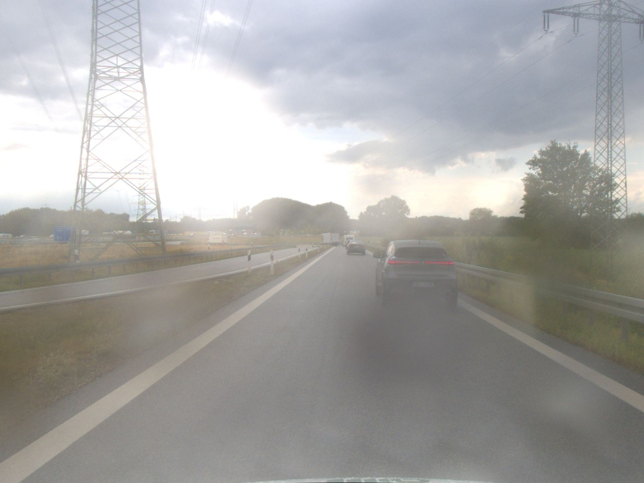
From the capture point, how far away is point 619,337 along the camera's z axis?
987cm

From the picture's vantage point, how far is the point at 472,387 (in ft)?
22.8

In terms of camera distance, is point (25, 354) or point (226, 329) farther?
point (226, 329)

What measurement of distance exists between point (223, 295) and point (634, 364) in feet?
38.5

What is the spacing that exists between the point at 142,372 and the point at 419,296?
309 inches

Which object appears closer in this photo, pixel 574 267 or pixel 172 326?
pixel 172 326

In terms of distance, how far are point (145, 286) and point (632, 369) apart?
676 inches

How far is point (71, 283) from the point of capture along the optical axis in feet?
90.2

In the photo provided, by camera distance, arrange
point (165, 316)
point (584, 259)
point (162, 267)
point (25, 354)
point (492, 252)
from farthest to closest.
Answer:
point (162, 267) > point (492, 252) > point (584, 259) > point (165, 316) > point (25, 354)

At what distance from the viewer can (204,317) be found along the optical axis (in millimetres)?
13063

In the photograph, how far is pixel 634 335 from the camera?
37.2 feet

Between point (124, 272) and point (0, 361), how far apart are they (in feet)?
86.7

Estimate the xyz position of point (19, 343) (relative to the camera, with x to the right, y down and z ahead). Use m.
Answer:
(-4.84, 1.56, 10.60)

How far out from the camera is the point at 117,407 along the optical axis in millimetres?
6022

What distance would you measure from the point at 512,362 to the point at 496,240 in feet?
70.2

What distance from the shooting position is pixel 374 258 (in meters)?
14.2

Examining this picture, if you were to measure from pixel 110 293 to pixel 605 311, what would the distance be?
13417mm

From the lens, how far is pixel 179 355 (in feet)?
28.2

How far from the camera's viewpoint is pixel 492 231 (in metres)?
28.6

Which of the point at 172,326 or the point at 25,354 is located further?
the point at 172,326

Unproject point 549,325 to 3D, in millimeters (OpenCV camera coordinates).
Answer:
(4091, 1431, 11565)

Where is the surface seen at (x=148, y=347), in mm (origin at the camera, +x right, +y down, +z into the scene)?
(-2503, 1464, 9478)

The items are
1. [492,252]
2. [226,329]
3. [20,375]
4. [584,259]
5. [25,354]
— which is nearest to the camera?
[20,375]
